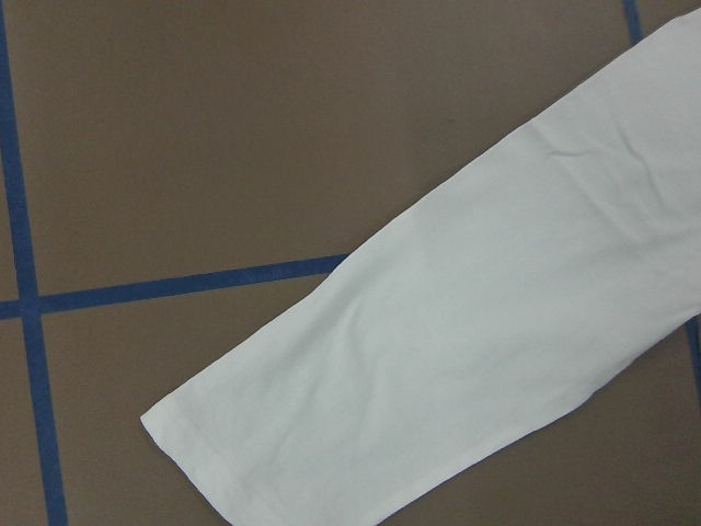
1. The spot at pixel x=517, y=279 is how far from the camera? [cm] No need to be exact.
32 cm
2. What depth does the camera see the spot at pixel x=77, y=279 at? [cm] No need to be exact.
28 cm
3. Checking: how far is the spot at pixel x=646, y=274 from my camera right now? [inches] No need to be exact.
13 in
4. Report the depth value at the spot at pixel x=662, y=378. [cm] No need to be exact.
33 cm
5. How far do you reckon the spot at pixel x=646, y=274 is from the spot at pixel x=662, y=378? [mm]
69 mm
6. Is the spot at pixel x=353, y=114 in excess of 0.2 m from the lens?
yes
